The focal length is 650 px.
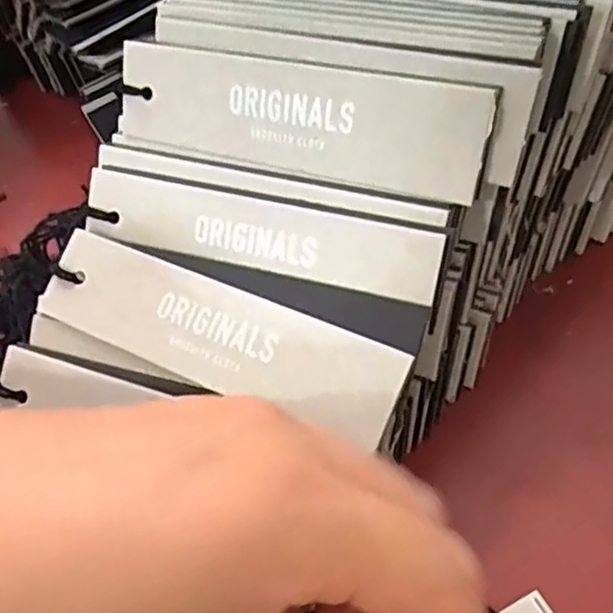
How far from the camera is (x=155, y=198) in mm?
222

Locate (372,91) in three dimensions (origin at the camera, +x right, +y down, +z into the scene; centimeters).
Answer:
(1.9, -6.2, 18.9)

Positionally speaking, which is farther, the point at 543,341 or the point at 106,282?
the point at 543,341

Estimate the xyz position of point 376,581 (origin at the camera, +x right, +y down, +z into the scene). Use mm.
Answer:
(12, 49, 117)

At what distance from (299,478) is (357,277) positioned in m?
0.090

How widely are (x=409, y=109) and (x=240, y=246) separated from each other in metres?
0.067

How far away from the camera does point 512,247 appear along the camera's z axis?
0.756 ft

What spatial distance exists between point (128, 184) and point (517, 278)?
14.8 cm

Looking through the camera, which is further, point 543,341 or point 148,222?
point 543,341

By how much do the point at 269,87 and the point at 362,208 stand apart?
0.047 meters

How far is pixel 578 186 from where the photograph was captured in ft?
0.806

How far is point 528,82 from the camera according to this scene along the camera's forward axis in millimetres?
172

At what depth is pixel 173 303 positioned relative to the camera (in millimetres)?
209

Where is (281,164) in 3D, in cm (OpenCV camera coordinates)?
(-0.8, -4.5, 20.7)

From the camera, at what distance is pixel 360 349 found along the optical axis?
0.188m

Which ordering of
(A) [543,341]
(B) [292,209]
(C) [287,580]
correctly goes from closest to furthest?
(C) [287,580]
(B) [292,209]
(A) [543,341]

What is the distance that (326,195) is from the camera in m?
0.200

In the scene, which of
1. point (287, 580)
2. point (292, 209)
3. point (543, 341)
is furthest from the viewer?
point (543, 341)

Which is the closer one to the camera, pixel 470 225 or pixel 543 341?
pixel 470 225

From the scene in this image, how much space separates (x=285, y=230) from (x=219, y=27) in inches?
2.77

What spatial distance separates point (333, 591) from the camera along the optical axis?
0.114m

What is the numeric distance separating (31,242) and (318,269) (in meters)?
0.132

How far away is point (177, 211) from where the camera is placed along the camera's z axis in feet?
0.711
